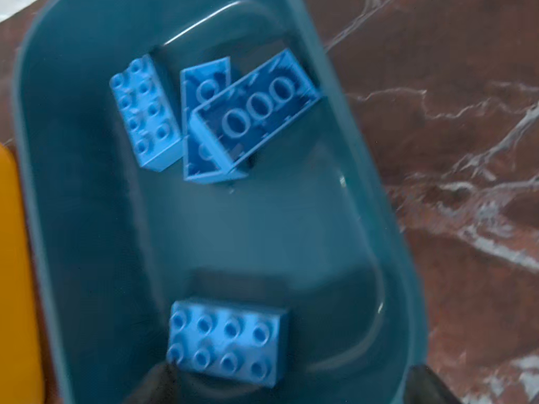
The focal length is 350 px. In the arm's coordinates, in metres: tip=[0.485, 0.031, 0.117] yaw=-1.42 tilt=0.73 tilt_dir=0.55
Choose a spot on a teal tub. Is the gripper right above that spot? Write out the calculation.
Teal tub: at (57, 187)
Spot straight below the gripper: (345, 315)
Gap right in the picture ≈ -0.152 m
Gap up in the picture ≈ 0.067 m
Picture right, in the arm's axes = (cos(yaw), sin(yaw)) = (cos(-1.42), sin(-1.42)) = (0.150, -0.989)
Picture up, in the arm's axes = (-sin(yaw), cos(yaw)) = (0.989, 0.150)
Move = gap right × picture right + gap up × picture up = -0.152 × (0.150, -0.989) + 0.067 × (0.989, 0.150) = (0.043, 0.160) m
Target = tip + move = (0.485, 0.031) + (0.043, 0.160) = (0.528, 0.191) m
Distance to move = √(0.043² + 0.160²) = 0.166 m
Lined up (within 0.02 m)? 0.166 ≥ 0.02, so no
